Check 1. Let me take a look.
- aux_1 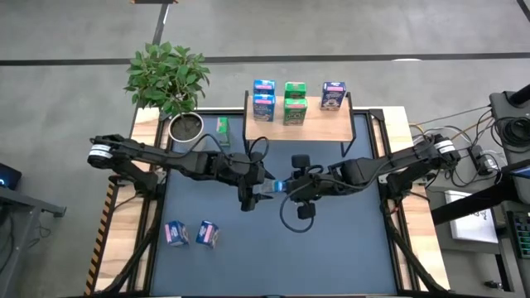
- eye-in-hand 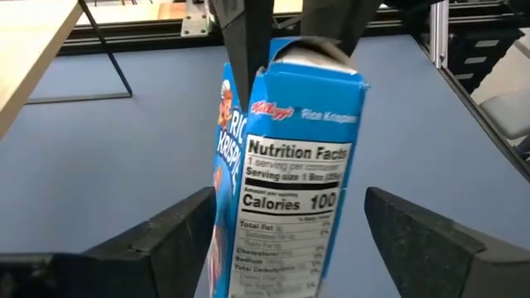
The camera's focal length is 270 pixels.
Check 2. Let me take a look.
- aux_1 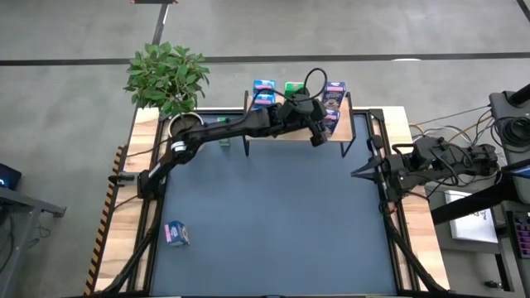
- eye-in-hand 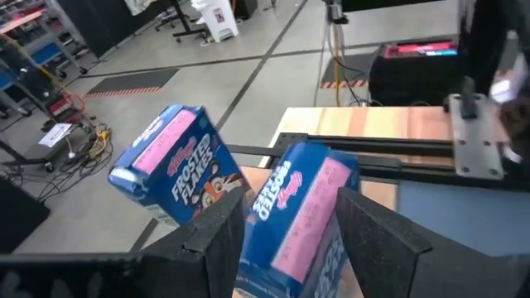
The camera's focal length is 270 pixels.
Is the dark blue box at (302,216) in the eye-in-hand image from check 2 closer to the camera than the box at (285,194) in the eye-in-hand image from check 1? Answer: No.
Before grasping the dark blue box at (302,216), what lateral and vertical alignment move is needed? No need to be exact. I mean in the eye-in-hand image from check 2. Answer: Right: 4 millimetres; down: 5 millimetres.
